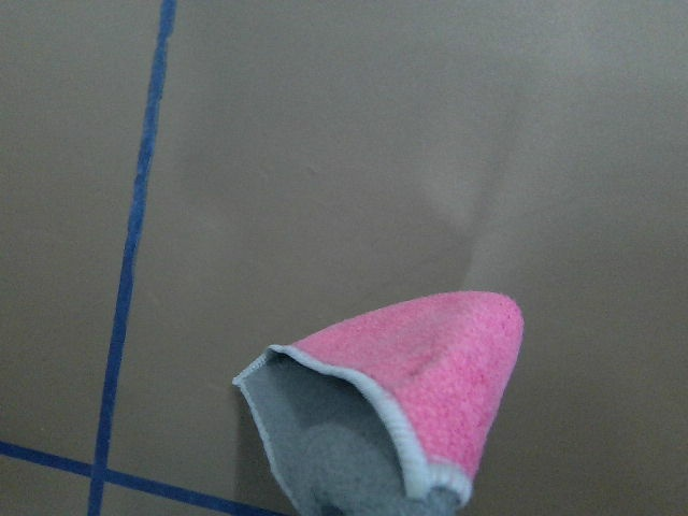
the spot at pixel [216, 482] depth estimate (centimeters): 33.9
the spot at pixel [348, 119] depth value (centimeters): 30.3
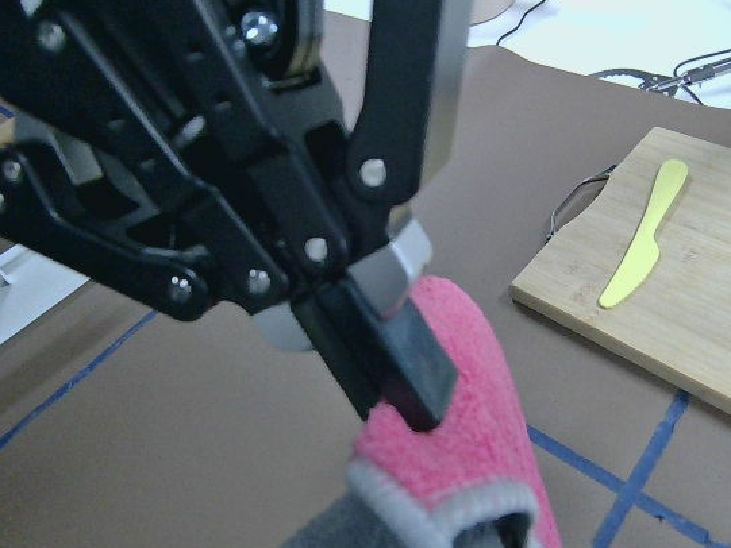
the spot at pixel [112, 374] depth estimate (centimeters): 52.9
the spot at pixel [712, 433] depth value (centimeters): 40.2
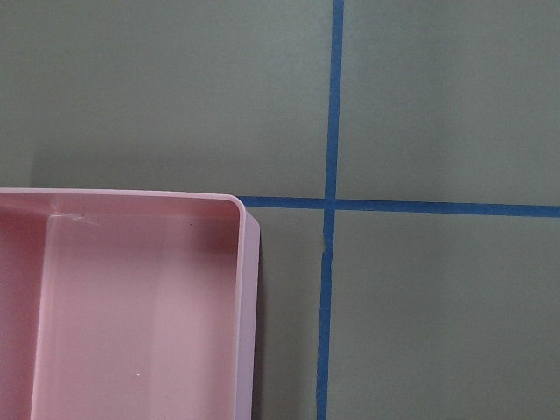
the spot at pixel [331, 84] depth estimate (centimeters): 39.4
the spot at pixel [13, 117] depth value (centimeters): 43.7
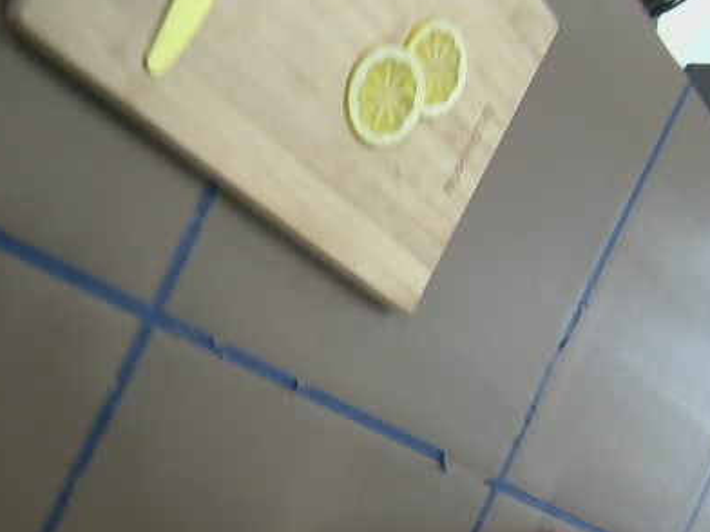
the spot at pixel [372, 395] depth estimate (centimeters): 62.0
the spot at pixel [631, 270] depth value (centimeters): 82.2
